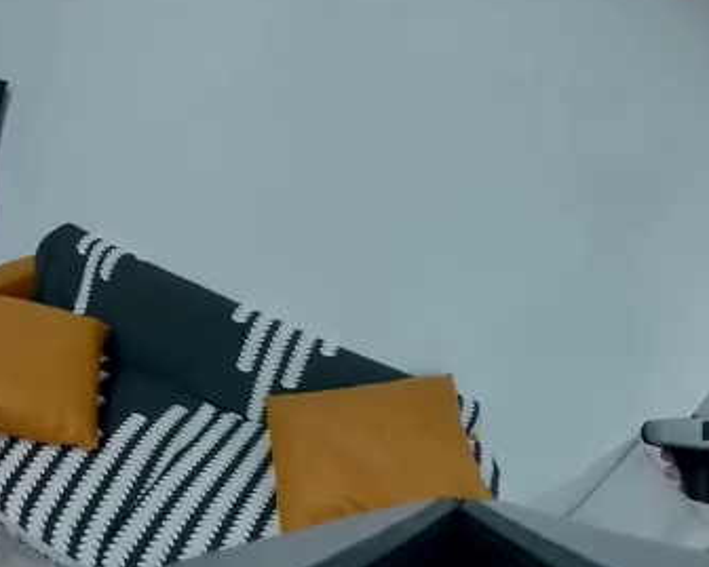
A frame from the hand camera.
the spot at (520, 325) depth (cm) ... 85.9
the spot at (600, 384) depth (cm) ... 86.0
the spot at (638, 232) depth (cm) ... 73.3
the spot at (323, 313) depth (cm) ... 93.5
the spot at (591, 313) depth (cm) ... 81.3
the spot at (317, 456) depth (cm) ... 66.7
